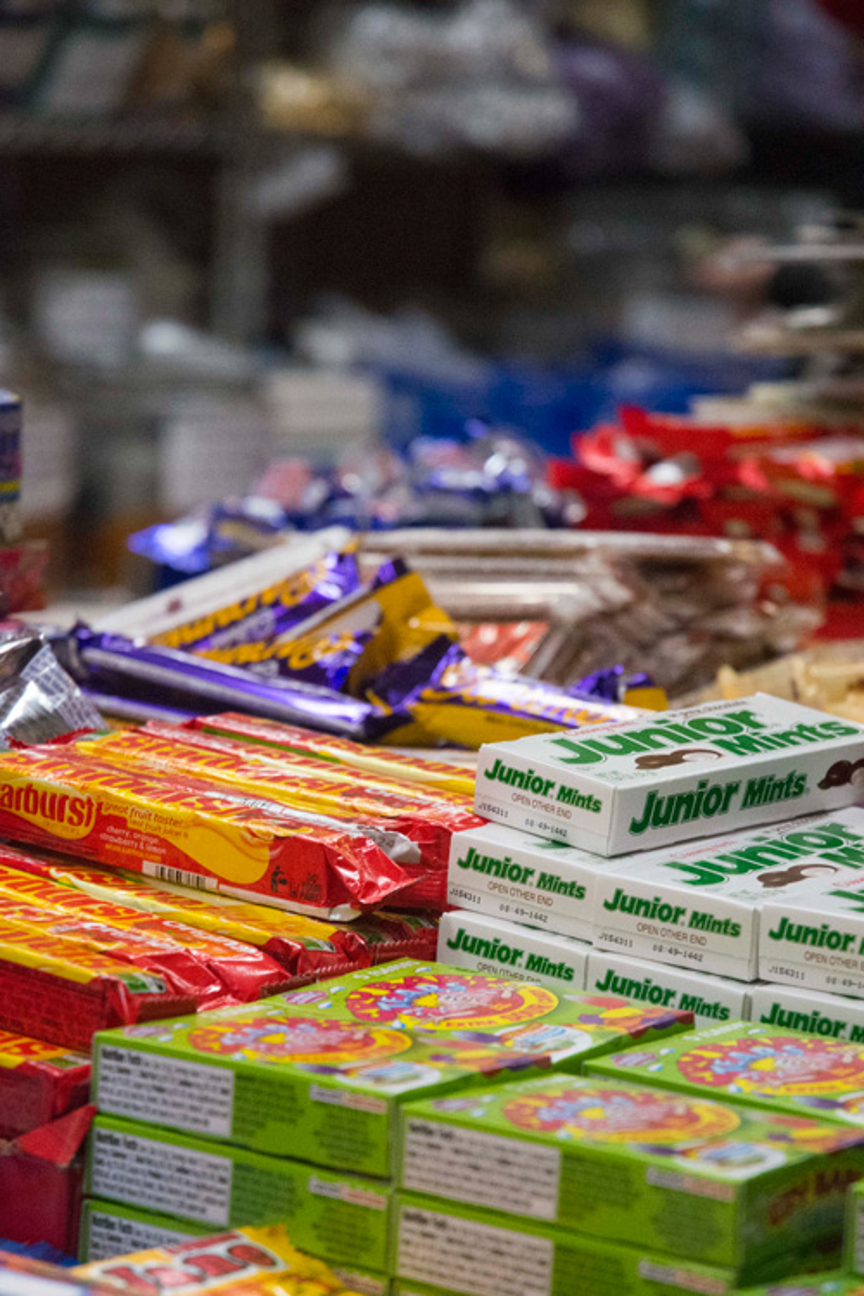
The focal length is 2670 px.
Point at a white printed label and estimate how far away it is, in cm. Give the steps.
Position in the image: (481, 1168)
Opposite edges: (405, 1149), (557, 1188)
Apparent size = sqrt((557 - 405)^2 + (1188 - 1149)^2) = 157 px
Physical size ≈ 4.4 cm
Distance = focal length * physical size / apparent size = 2670 * 4.4 / 157 = 74.8 cm
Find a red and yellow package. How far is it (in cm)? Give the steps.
Position in the image: (304, 795)
Opposite edges: (80, 743), (450, 844)
Apparent size = sqrt((450 - 80)^2 + (844 - 743)^2) = 384 px
Physical size ≈ 13.8 cm
Distance = focal length * physical size / apparent size = 2670 * 13.8 / 384 = 96.0 cm
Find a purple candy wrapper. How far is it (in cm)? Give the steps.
Position in the image: (211, 685)
Opposite edges: (69, 654), (387, 726)
Apparent size = sqrt((387 - 69)^2 + (726 - 654)^2) = 326 px
Physical size ≈ 13.2 cm
Distance = focal length * physical size / apparent size = 2670 * 13.2 / 326 = 108.1 cm
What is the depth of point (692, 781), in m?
0.911
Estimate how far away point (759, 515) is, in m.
1.452
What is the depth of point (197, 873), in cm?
91.7
